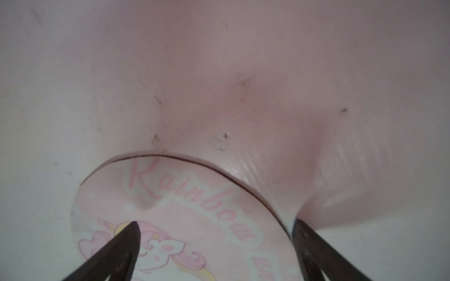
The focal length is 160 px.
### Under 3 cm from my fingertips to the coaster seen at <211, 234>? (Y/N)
Y.

